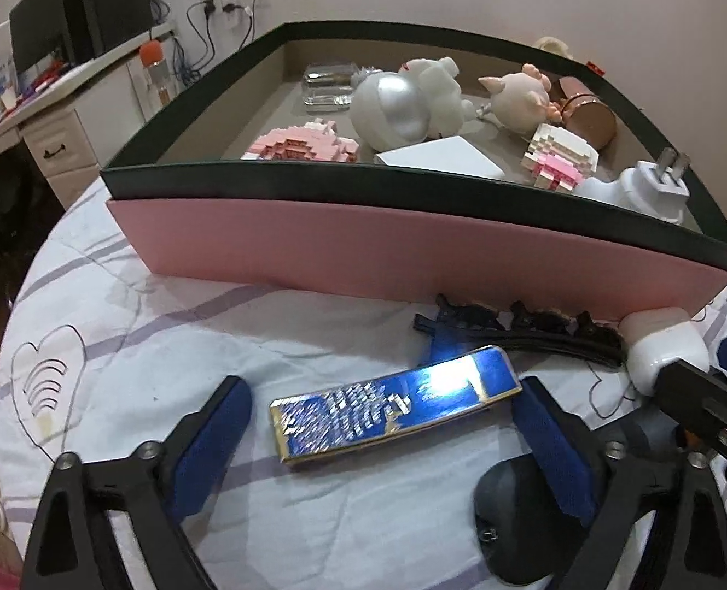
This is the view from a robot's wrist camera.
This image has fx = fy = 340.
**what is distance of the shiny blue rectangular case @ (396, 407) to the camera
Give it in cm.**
Roughly 9.7 centimetres

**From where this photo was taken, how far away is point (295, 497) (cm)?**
Roughly 9.0 centimetres

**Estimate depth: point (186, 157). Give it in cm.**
Roughly 14.5 centimetres

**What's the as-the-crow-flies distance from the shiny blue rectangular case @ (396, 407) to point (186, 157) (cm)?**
Roughly 15.2 centimetres

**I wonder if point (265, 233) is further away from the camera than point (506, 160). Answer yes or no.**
No

